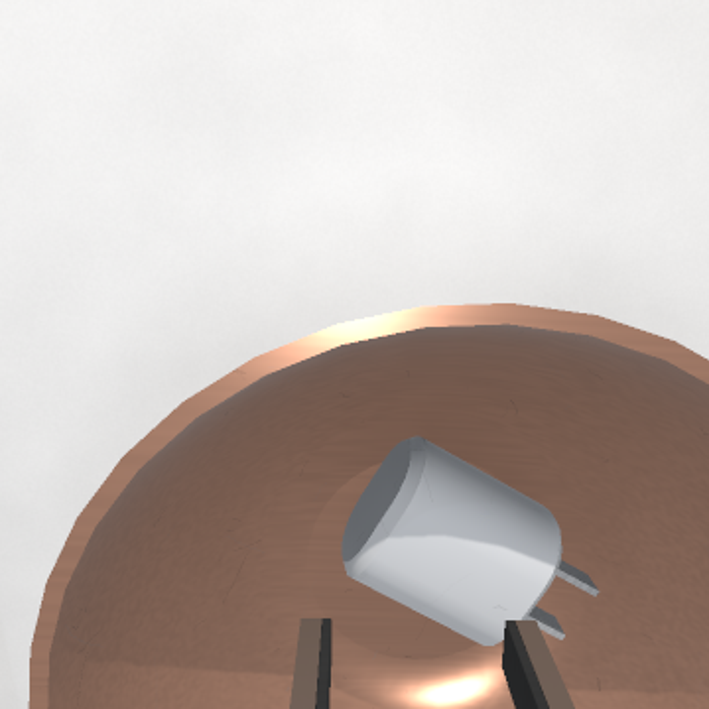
Along the gripper's own axes, the bowl at 560,420 is offset from the fingertips by 3.2 cm to the right, 3.4 cm up and 2.5 cm forward.
In gripper coordinates, the offset from the fingertips to the plug at 455,544 is 0.8 cm to the right, 1.6 cm up and 0.8 cm forward.
Distance from the fingertips to the spot at pixel 493,40: 12.0 cm.
To aim the arm at the spot at pixel 408,351, jog it 0.2 cm to the left and 5.3 cm up.
The spot at pixel 408,351 lies ahead of the gripper tips, along the gripper axis, by 1.2 cm.
